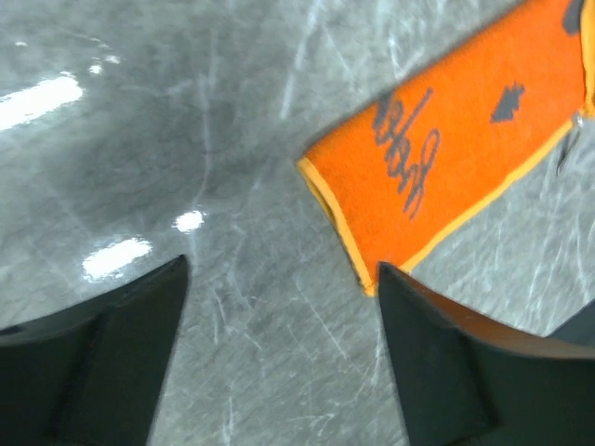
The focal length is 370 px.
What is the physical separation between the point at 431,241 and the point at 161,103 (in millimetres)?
215

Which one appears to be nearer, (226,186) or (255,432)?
(226,186)

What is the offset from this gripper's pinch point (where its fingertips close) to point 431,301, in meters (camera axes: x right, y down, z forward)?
(0.043, 0.003, -0.049)

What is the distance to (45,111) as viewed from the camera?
0.535 ft

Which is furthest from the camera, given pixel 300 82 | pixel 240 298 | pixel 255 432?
pixel 255 432

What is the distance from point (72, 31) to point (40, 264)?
112mm

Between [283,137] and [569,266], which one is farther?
[569,266]

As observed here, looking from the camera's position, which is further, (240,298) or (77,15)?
(240,298)

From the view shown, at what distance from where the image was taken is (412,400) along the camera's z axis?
10.6 centimetres

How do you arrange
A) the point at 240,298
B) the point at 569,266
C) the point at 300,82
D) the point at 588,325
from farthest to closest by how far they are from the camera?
1. the point at 588,325
2. the point at 569,266
3. the point at 240,298
4. the point at 300,82

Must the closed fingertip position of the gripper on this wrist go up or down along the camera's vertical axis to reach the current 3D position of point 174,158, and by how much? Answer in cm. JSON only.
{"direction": "up", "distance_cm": 5.3}

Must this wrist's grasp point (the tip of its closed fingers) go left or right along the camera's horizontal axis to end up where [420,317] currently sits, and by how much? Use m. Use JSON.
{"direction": "right", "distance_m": 0.040}

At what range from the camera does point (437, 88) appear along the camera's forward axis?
24.2cm

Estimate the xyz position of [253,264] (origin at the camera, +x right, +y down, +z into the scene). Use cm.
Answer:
(-2.7, 2.5, 23.3)

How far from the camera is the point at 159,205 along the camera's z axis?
0.646 ft

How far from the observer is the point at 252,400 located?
0.27 meters

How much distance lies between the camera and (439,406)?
0.284ft

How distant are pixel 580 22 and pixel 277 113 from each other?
10.07 inches

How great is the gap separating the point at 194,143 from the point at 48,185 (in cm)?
7.2

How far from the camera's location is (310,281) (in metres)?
0.26

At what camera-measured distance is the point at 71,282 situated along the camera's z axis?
0.626 feet

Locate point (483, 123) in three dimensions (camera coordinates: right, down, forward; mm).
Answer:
(139, -76, 267)

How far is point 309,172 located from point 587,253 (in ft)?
1.25

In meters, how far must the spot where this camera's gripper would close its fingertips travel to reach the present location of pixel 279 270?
0.10

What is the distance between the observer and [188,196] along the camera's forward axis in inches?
7.96

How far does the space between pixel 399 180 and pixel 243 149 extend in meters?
0.11

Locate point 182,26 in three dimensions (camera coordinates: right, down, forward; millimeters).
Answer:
(-55, -96, 175)
